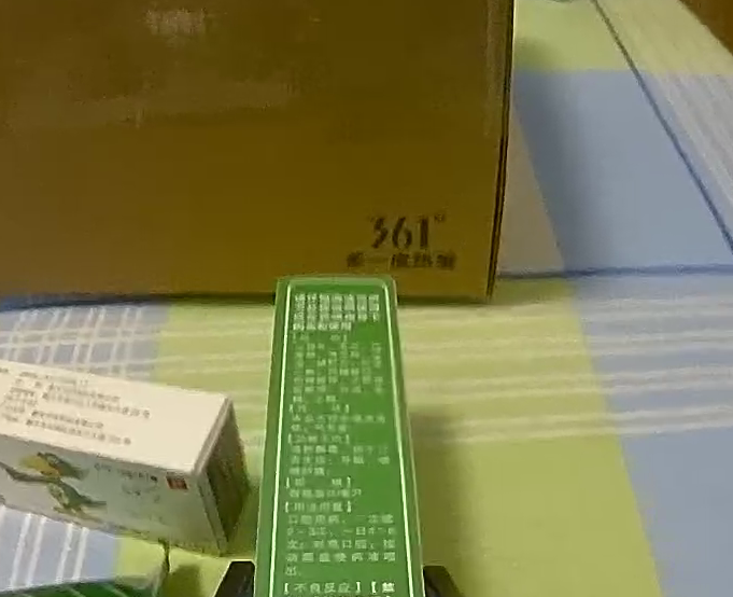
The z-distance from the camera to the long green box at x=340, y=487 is 129 mm.
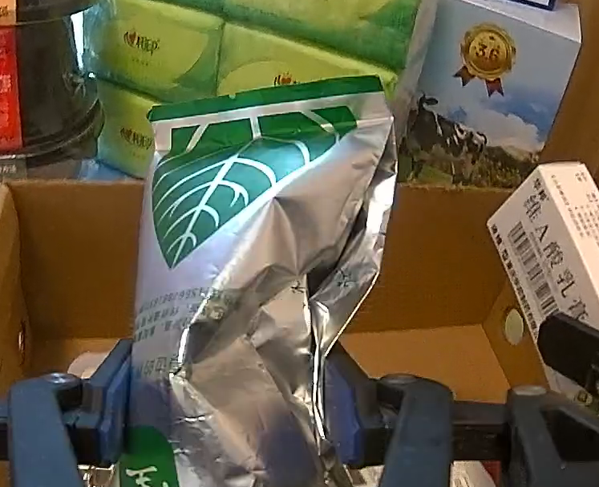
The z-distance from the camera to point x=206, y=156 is 136 mm.
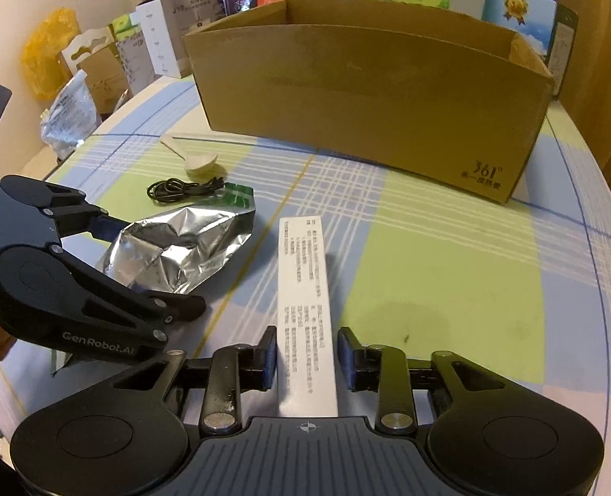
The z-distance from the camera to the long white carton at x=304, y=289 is 137 mm.
